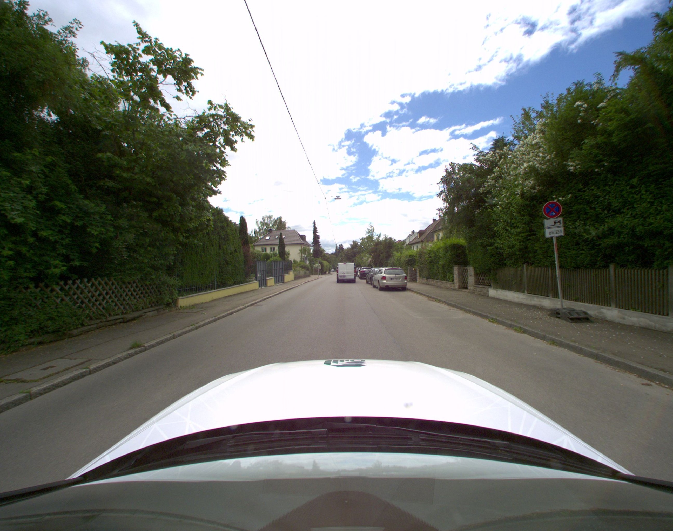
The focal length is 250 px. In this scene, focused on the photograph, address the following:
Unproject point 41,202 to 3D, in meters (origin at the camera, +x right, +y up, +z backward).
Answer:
(-5.46, 1.11, -4.60)

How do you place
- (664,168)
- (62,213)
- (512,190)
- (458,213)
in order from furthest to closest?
1. (458,213)
2. (512,190)
3. (62,213)
4. (664,168)

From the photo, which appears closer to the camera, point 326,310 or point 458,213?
point 326,310

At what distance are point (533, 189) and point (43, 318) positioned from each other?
12.2 meters

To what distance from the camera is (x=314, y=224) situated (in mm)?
78708

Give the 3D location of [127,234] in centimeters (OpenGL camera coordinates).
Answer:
(-550, 76, -647)

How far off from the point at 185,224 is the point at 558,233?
10.4 meters

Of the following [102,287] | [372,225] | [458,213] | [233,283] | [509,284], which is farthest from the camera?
[372,225]

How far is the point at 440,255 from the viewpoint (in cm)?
1481

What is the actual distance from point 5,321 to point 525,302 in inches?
490

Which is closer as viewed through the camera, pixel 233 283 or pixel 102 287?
pixel 102 287

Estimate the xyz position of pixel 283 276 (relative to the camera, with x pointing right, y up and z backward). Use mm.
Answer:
(-5694, -1222, -24822)

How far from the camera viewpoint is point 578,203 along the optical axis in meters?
6.08

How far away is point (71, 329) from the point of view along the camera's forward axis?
5.35 metres

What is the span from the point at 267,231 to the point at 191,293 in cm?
7286

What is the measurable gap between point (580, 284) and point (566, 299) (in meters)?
0.53

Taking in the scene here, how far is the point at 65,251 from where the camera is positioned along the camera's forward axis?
540 cm

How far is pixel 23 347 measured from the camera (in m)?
4.62

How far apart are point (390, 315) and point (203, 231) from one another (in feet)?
24.8

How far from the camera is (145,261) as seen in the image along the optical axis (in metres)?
7.15

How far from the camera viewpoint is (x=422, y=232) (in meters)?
54.1

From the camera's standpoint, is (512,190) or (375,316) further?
(512,190)

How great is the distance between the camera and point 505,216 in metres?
8.53
